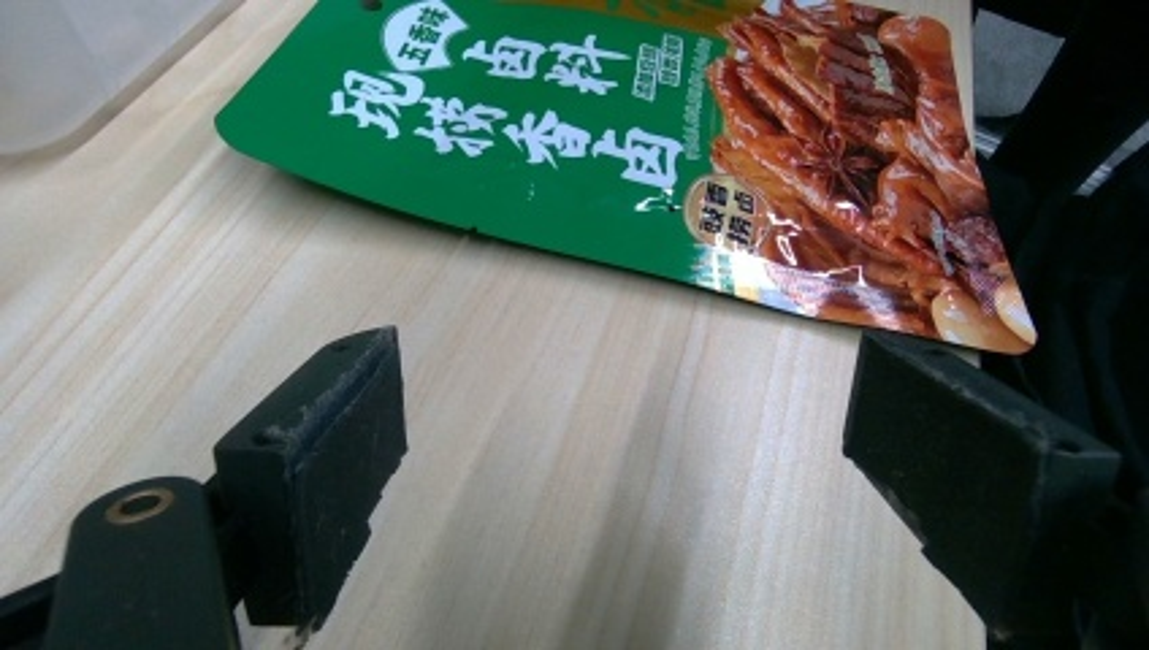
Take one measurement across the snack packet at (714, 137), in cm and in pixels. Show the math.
Real size ≈ 22.5 cm
Opposite edges: (273, 55), (982, 188)
Size in pixels = √((982 - 273)² + (188 - 55)²) = 721 px
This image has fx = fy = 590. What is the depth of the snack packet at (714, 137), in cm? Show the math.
Depth = focal length · real size / size in pixels = 590 · 22.5 / 721 = 18.4 cm
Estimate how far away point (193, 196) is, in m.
0.155
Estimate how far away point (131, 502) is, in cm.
6.0
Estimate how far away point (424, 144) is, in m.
0.163
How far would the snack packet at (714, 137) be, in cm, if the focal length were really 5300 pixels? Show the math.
Depth = focal length · real size / size in pixels = 5300 · 22.5 / 721 = 165.4 cm
